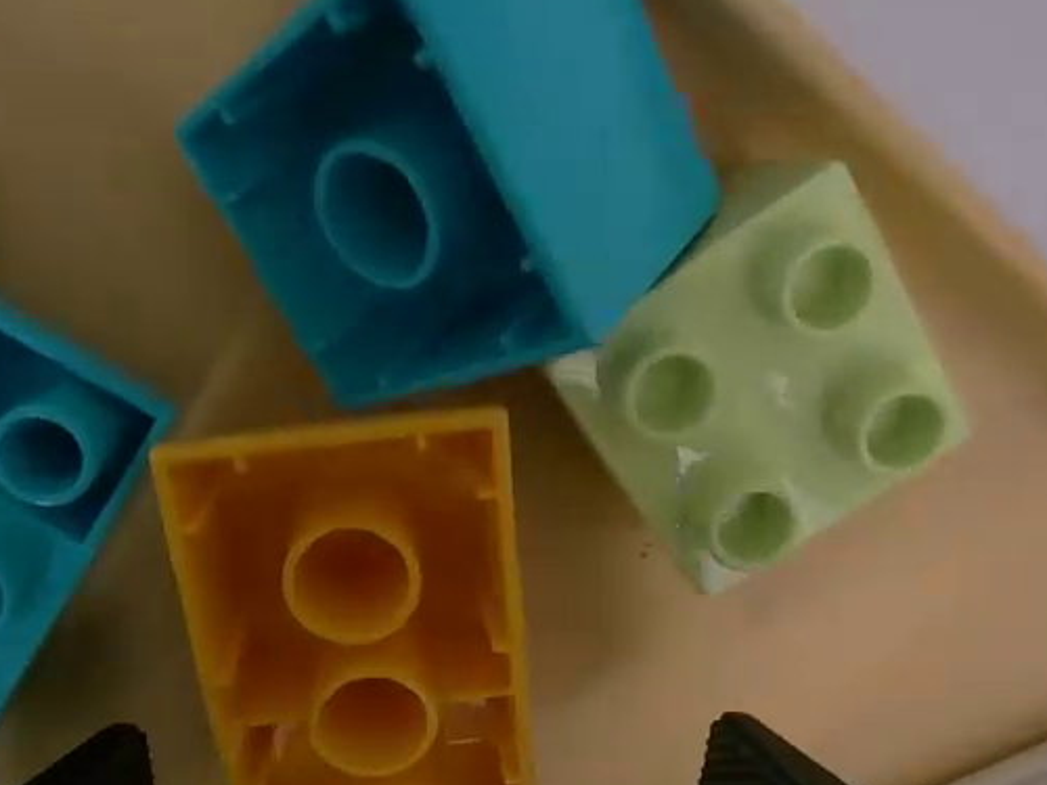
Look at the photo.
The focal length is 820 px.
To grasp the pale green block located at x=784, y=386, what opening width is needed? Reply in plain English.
Close to 31mm.
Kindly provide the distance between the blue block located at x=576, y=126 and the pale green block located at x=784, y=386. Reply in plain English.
About 31mm apart.
